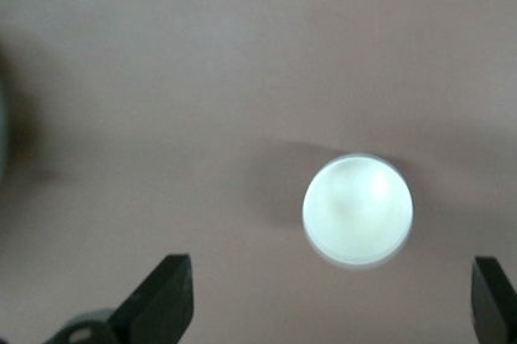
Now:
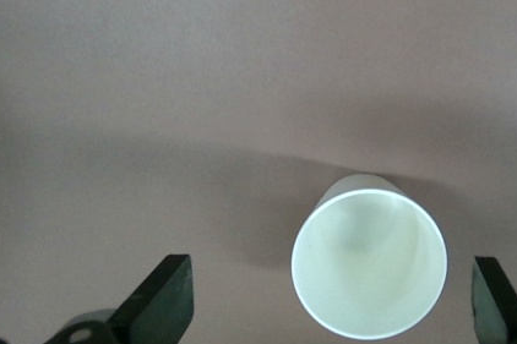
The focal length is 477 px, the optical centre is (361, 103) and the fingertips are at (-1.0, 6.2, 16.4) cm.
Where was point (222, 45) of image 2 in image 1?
[248, 60]
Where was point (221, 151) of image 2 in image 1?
[248, 139]
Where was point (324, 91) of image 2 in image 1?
[326, 93]
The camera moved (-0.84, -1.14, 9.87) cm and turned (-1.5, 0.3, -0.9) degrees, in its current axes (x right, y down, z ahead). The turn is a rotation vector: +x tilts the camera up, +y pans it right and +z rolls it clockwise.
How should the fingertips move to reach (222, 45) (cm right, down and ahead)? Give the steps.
In image 1: (248, 60)
Lens distortion: small
Corrected for the turn = (248, 60) rotated by (1.5, -0.3, 0.9) degrees = (246, 46)
Parallax in x = 246 - 222 = 24 px
Pixels from centre = 246 - 361 = -115 px
Depth = (focal length * move right - pixels from centre * move ahead) / parallax = (477 * (-0.84) - (-115) * 9.87) / 24 = (-400.68 - (-1135.05)) / 24 = 734.37 / 24 = 30.6 cm
Right of the camera = (x - centre x) * depth / focal length = (222 - 361) * 30.6 / 477 = -8.9 cm
Down from the camera = (y - centre y) * depth / focal length = (45 - 103) * 30.6 / 477 = -3.7 cm
Offset = (right, down, depth) - fingertips = (-8.9, -3.7, 30.6) - (-1.0, 6.2, 16.4) = (-7.9, -9.9, 14.2) cm
Between the fingers? no
